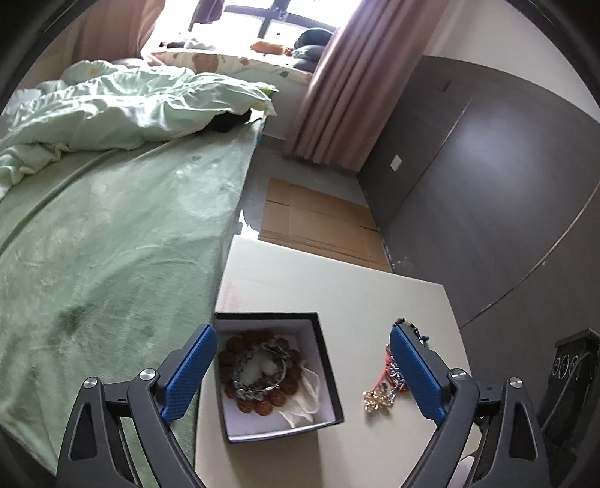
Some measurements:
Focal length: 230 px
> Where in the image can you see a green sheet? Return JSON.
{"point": [112, 232]}
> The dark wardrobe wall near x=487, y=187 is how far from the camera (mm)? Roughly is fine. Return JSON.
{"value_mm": 627}
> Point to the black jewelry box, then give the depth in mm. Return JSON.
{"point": [327, 375], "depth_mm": 196}
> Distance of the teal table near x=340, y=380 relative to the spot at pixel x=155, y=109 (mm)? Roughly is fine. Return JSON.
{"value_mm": null}
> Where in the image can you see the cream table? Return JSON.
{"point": [337, 285]}
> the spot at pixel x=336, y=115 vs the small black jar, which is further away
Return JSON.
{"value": null}
